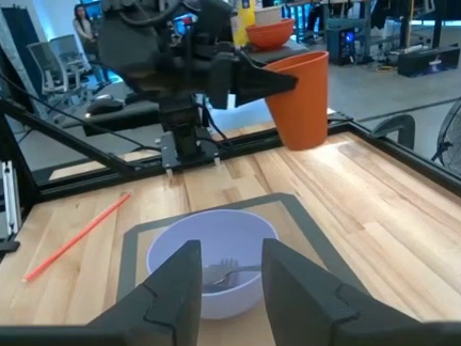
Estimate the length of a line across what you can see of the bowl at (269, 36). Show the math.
Real size ≈ 13.0 cm
Edge pixels: (250, 40), (293, 31)
Apparent size = √((293 - 250)² + (40 - 31)²) = 44 px
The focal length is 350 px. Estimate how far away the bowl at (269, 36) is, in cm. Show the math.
Depth = focal length × real size / apparent size = 350 × 13.0 / 44 = 103.4 cm
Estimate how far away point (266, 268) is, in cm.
9.9
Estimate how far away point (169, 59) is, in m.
0.40
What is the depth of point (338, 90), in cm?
389.4
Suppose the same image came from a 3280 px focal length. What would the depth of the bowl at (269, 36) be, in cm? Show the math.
Depth = focal length × real size / apparent size = 3280 × 13.0 / 44 = 969.1 cm
